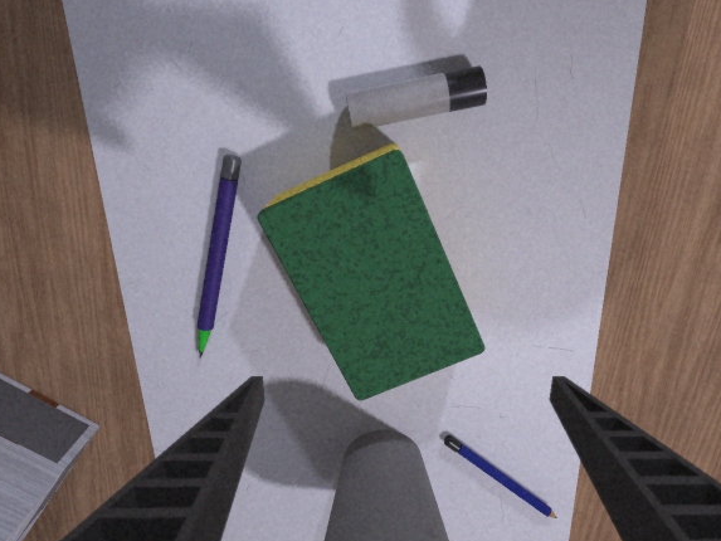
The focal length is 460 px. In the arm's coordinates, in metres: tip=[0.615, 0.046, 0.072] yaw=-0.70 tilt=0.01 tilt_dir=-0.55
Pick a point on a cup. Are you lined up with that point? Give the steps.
Cup: pixel (385, 518)
Where the gripper would land: (392, 276)
Offset right in the picture ≈ -0.002 m
Offset up in the picture ≈ -0.111 m
Picture right, in the arm's axes = (cos(yaw), sin(yaw)) = (cos(-0.70), sin(-0.70)) = (0.765, -0.644)
Picture up, in the arm's axes = (-sin(yaw), cos(yaw)) = (0.644, 0.765)
Move = offset right × picture right + offset up × picture up = -0.002 × (0.765, -0.644) + (-0.111) × (0.644, 0.765) = (-0.073, -0.084) m
Target = tip + move = (0.615, 0.046) + (-0.073, -0.084) = (0.542, -0.038) m
Length of the move = √((-0.073)² + (-0.084)²) = 0.111 m
Lined up (within 0.02 m)? 0.111 ≥ 0.02, so no
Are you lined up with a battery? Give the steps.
Battery: pixel (417, 98)
Where the gripper would land: (392, 276)
Offset right in the picture ≈ 0.011 m
Offset up in the picture ≈ 0.080 m
Picture right, in the arm's axes = (cos(yaw), sin(yaw)) = (cos(-0.70), sin(-0.70)) = (0.765, -0.644)
Picture up, in the arm's axes = (-sin(yaw), cos(yaw)) = (0.644, 0.765)
Move = offset right × picture right + offset up × picture up = 0.011 × (0.765, -0.644) + 0.080 × (0.644, 0.765) = (0.060, 0.054) m
Target = tip + move = (0.615, 0.046) + (0.060, 0.054) = (0.675, 0.100) m
Length of the move = √(0.060² + 0.054²) = 0.081 m
Lined up (within 0.02 m)? 0.081 ≥ 0.02, so no
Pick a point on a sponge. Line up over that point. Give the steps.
Sponge: pixel (373, 272)
Where the gripper would land: (392, 276)
Offset right in the picture ≈ -0.009 m
Offset up in the picture ≈ 0.001 m
Picture right, in the arm's axes = (cos(yaw), sin(yaw)) = (cos(-0.70), sin(-0.70)) = (0.765, -0.644)
Picture up, in the arm's axes = (-sin(yaw), cos(yaw)) = (0.644, 0.765)
Move = offset right × picture right + offset up × picture up = -0.009 × (0.765, -0.644) + 0.001 × (0.644, 0.765) = (-0.006, 0.007) m
Target = tip + move = (0.615, 0.046) + (-0.006, 0.007) = (0.609, 0.053) m
Length of the move = √((-0.006)² + 0.007²) = 0.009 m
Lined up before the move (within 0.02 m)? 0.009 < 0.02, so yes
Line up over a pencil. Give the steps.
Pencil: pixel (498, 476)
Where the gripper would land: (392, 276)
Offset right in the picture ≈ 0.074 m
Offset up in the picture ≈ -0.150 m
Picture right, in the arm's axes = (cos(yaw), sin(yaw)) = (cos(-0.70), sin(-0.70)) = (0.765, -0.644)
Picture up, in the arm's axes = (-sin(yaw), cos(yaw)) = (0.644, 0.765)
Move = offset right × picture right + offset up × picture up = 0.074 × (0.765, -0.644) + (-0.150) × (0.644, 0.765) = (-0.040, -0.162) m
Target = tip + move = (0.615, 0.046) + (-0.040, -0.162) = (0.575, -0.116) m
Length of the move = √((-0.040)² + (-0.162)²) = 0.167 m
Lined up before the move (within 0.02 m)? 0.167 ≥ 0.02, so no
